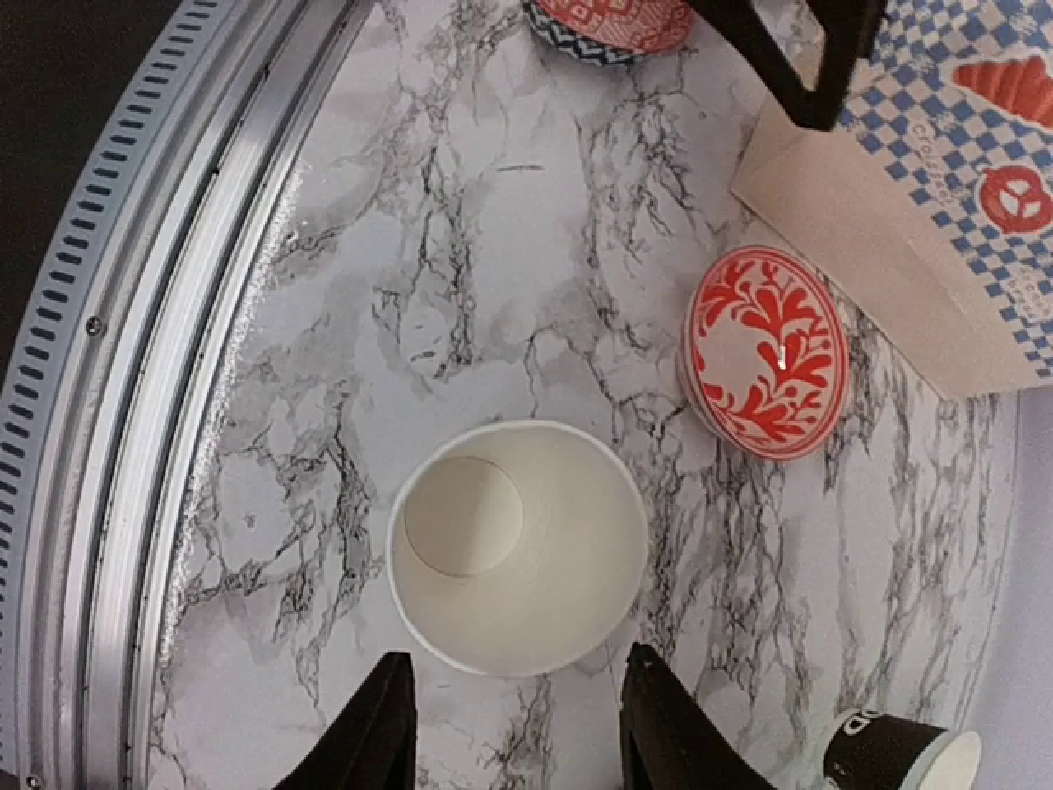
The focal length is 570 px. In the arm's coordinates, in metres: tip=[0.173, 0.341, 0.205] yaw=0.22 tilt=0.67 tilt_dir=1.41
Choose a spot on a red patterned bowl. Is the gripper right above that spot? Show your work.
Red patterned bowl: at (765, 349)
Going straight down, the gripper lands at: (409, 552)
Error right in the image ≈ 0.208 m
Error up in the image ≈ 0.111 m
Image right, in the arm's axes = (cos(yaw), sin(yaw)) = (cos(0.22), sin(0.22)) = (0.976, 0.218)
Image up, in the arm's axes = (-sin(yaw), cos(yaw)) = (-0.218, 0.976)
Move = error right · image right + error up · image up = 0.208 · (0.976, 0.218) + 0.111 · (-0.218, 0.976) = (0.179, 0.154) m
Goal = tip + move = (0.173, 0.341) + (0.179, 0.154) = (0.352, 0.495) m
Length of the move = √(0.179² + 0.154²) = 0.236 m
Lined up (within 0.02 m)? 0.236 ≥ 0.02, so no
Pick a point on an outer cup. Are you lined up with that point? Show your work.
Outer cup: at (517, 530)
Going straight down, the gripper lands at: (409, 552)
Error right in the image ≈ 0.052 m
Error up in the image ≈ 0.012 m
Image right, in the arm's axes = (cos(yaw), sin(yaw)) = (cos(0.22), sin(0.22)) = (0.976, 0.218)
Image up, in the arm's axes = (-sin(yaw), cos(yaw)) = (-0.218, 0.976)
Move = error right · image right + error up · image up = 0.052 · (0.976, 0.218) + 0.012 · (-0.218, 0.976) = (0.048, 0.023) m
Goal = tip + move = (0.173, 0.341) + (0.048, 0.023) = (0.221, 0.364) m
Length of the move = √(0.048² + 0.023²) = 0.053 m
Lined up (within 0.02 m)? 0.053 ≥ 0.02, so no
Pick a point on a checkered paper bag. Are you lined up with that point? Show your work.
Checkered paper bag: at (918, 204)
Going straight down, the gripper lands at: (409, 552)
Error right in the image ≈ 0.274 m
Error up in the image ≈ 0.187 m
Image right, in the arm's axes = (cos(yaw), sin(yaw)) = (cos(0.22), sin(0.22)) = (0.976, 0.218)
Image up, in the arm's axes = (-sin(yaw), cos(yaw)) = (-0.218, 0.976)
Move = error right · image right + error up · image up = 0.274 · (0.976, 0.218) + 0.187 · (-0.218, 0.976) = (0.227, 0.242) m
Goal = tip + move = (0.173, 0.341) + (0.227, 0.242) = (0.400, 0.583) m
Length of the move = √(0.227² + 0.242²) = 0.332 m
Lined up (within 0.02 m)? 0.332 ≥ 0.02, so no
